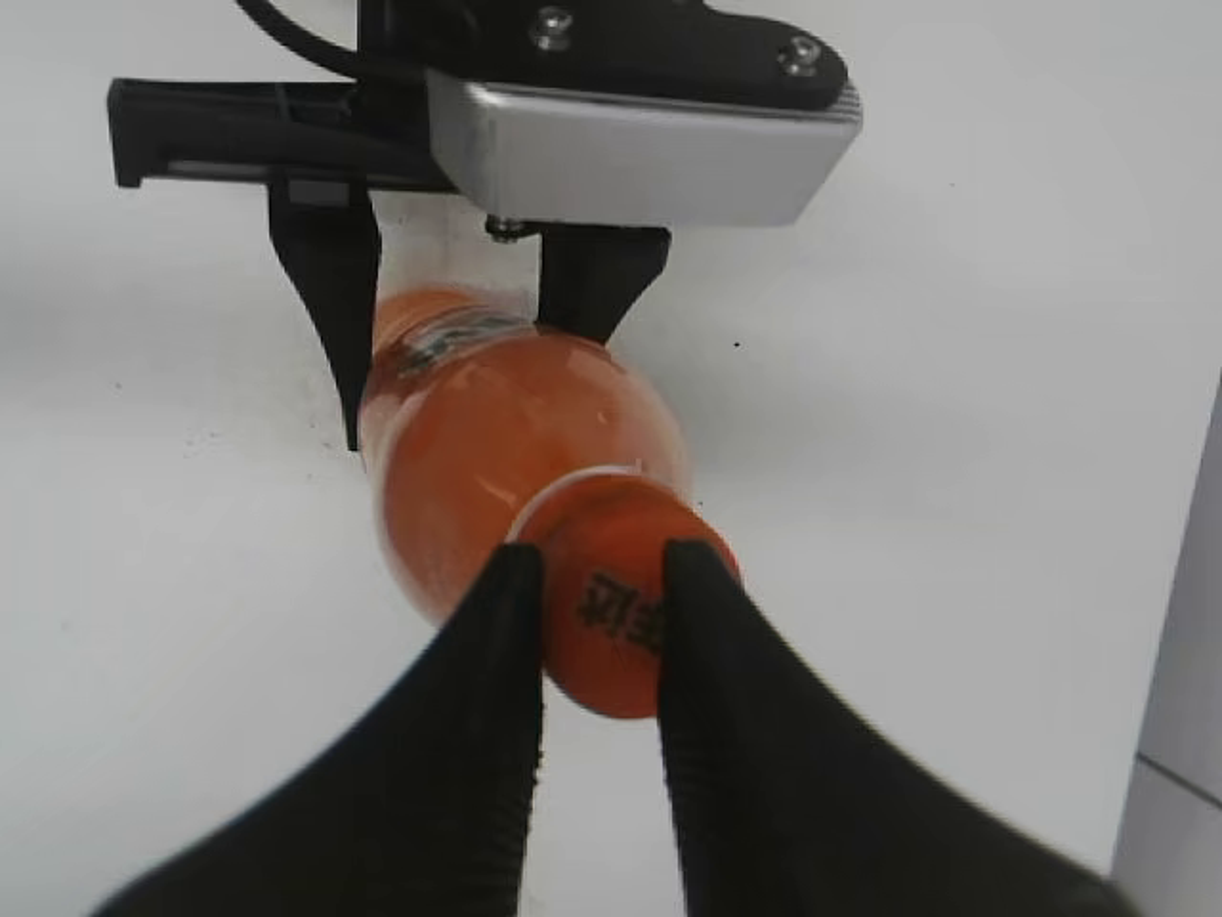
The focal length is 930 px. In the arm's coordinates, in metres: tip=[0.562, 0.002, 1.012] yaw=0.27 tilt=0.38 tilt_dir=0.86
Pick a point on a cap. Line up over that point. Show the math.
Cap: pixel (611, 631)
Spot straight below the gripper: (606, 620)
Gap right in the picture ≈ -0.003 m
Gap up in the picture ≈ 0.002 m
Picture right, in the arm's axes = (cos(yaw), sin(yaw)) = (cos(0.27), sin(0.27)) = (0.964, 0.267)
Picture up, in the arm's axes = (-sin(yaw), cos(yaw)) = (-0.267, 0.964)
Move = gap right * picture right + gap up * picture up = -0.003 * (0.964, 0.267) + 0.002 * (-0.267, 0.964) = (-0.003, 0.001) m
Goal = tip + move = (0.562, 0.002) + (-0.003, 0.001) = (0.559, 0.003) m
Distance to move = sqrt((-0.003)^2 + 0.001^2) = 0.003 m
Already lined up (within 0.02 m)? 0.003 < 0.02, so yes
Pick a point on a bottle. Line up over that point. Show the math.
Bottle: pixel (497, 459)
Spot straight below the gripper: (606, 620)
Gap right in the picture ≈ -0.007 m
Gap up in the picture ≈ 0.014 m
Picture right, in the arm's axes = (cos(yaw), sin(yaw)) = (cos(0.27), sin(0.27)) = (0.964, 0.267)
Picture up, in the arm's axes = (-sin(yaw), cos(yaw)) = (-0.267, 0.964)
Move = gap right * picture right + gap up * picture up = -0.007 * (0.964, 0.267) + 0.014 * (-0.267, 0.964) = (-0.010, 0.012) m
Goal = tip + move = (0.562, 0.002) + (-0.010, 0.012) = (0.552, 0.014) m
Distance to move = sqrt((-0.010)^2 + 0.012^2) = 0.016 m
Already lined up (within 0.02 m)? 0.016 < 0.02, so yes
